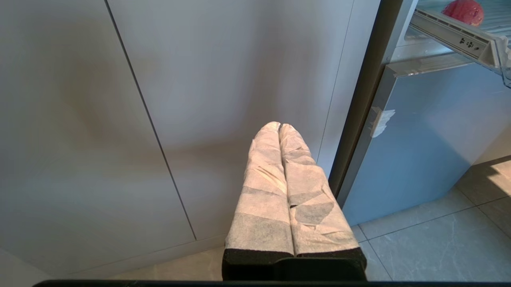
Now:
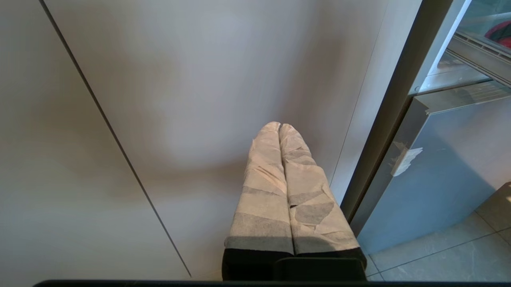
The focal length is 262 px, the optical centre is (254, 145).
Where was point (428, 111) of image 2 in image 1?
[395, 75]
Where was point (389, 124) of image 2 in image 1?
[367, 92]
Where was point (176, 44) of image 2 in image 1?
[190, 11]
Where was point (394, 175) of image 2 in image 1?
[373, 136]
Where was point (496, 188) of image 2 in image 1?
[470, 162]
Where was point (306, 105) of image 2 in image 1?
[294, 69]
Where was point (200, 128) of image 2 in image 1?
[207, 86]
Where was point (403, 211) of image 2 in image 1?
[386, 178]
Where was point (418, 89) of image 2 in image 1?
[389, 59]
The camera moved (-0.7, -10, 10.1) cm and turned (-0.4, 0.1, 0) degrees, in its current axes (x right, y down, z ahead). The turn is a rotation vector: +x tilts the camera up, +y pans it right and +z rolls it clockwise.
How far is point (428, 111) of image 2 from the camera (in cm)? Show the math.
In image 1: (395, 75)
Lens distortion: small
Without the rotation = (395, 75) rotated by (0.4, -0.1, 0) degrees = (395, 73)
Parallax in y = 73 - 111 = -38 px
Pixels from centre = 73 - 145 = -72 px
Depth = (focal length · move down - pixels from centre · move ahead) / parallax = (262 · (-10) - (-72) · 10.1) / (-38) = (-2620 - (-727.2)) / (-38) = -1892.8 / (-38) = 49.8 cm
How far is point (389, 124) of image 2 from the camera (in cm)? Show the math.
In image 1: (367, 92)
Lens distortion: small
Without the rotation = (367, 92) rotated by (0.4, -0.1, 0) degrees = (367, 90)
Parallax in y = 90 - 124 = -34 px
Pixels from centre = 90 - 145 = -55 px
Depth = (focal length · move down - pixels from centre · move ahead) / parallax = (262 · (-10) - (-55) · 10.1) / (-34) = (-2620 - (-555.5)) / (-34) = -2064.5 / (-34) = 60.7 cm
